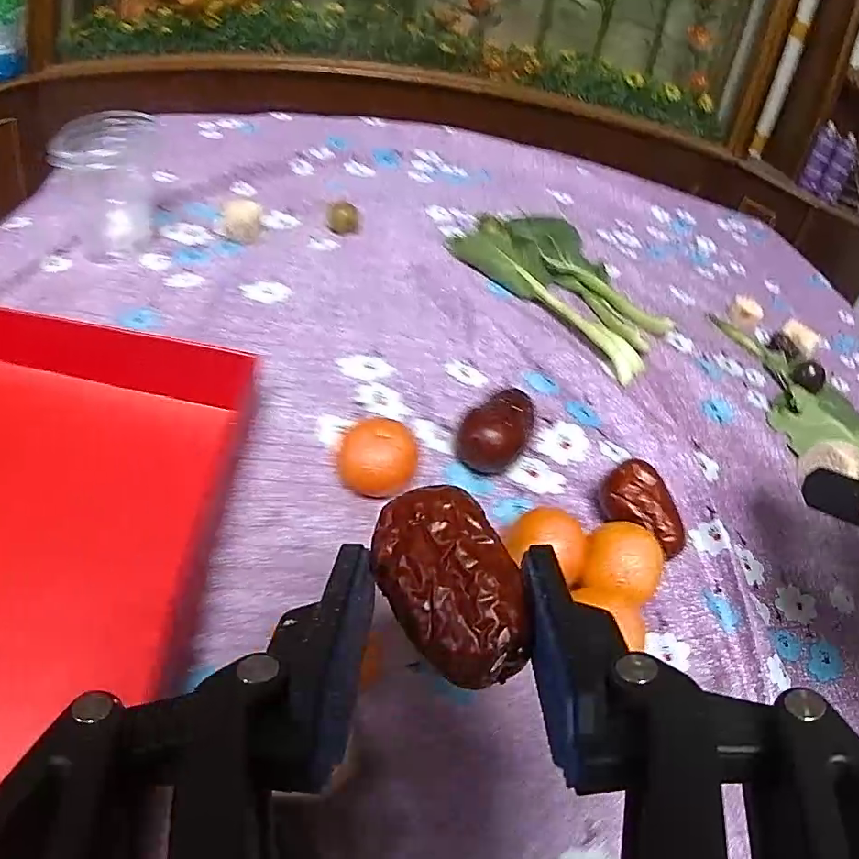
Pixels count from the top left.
Q: Which would a tape measure from the camera show a smaller reading for, the dark rough fruit at 446,571 or the wrinkled dried red date at 492,435?
A: The dark rough fruit.
Q: Moving the wrinkled dried red date at 492,435 and the dark rough fruit at 446,571 only sideways so that one eclipses the other as seen from the camera, which gets eclipsed, the wrinkled dried red date at 492,435 or the dark rough fruit at 446,571?
A: The wrinkled dried red date.
